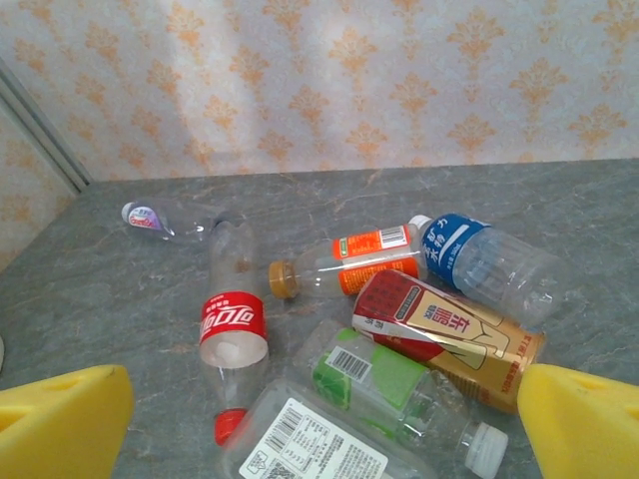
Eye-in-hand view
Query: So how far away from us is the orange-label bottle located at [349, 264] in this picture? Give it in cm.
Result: 37
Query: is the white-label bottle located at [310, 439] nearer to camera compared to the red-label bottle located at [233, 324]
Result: yes
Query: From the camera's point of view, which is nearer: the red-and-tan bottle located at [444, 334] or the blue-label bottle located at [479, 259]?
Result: red-and-tan bottle
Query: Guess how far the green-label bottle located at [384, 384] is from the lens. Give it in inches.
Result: 11
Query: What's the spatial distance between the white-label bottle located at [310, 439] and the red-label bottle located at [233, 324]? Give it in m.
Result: 0.12
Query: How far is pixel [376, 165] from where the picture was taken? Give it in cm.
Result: 57
